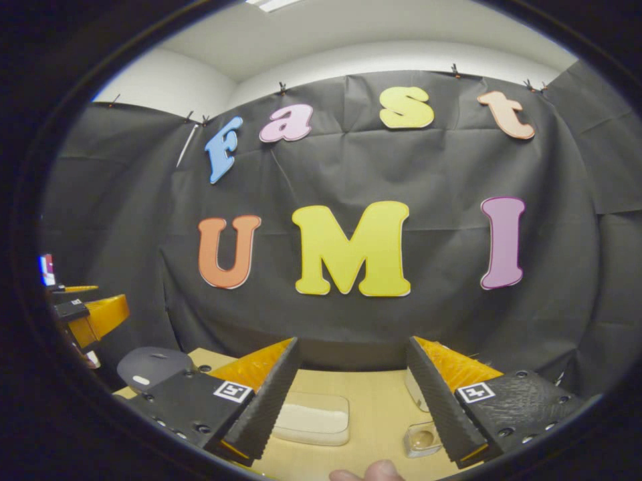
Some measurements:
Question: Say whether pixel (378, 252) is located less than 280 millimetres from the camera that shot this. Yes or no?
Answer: no

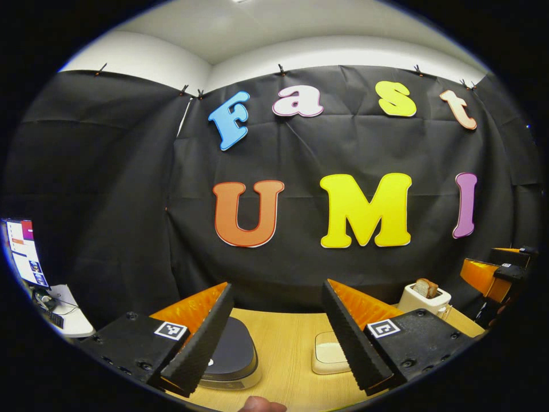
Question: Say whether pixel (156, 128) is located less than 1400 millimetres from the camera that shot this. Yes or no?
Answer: yes

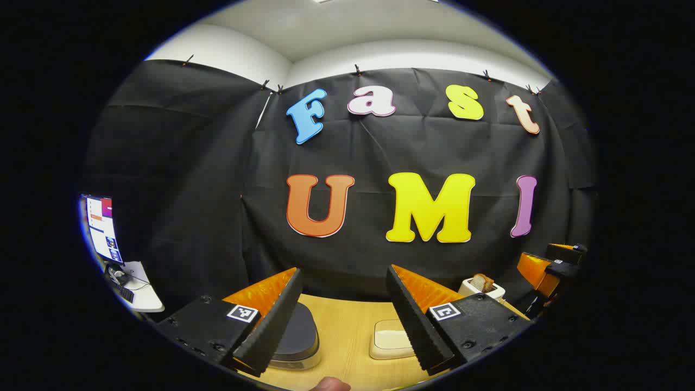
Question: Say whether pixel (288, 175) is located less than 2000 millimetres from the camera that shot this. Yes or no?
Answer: yes

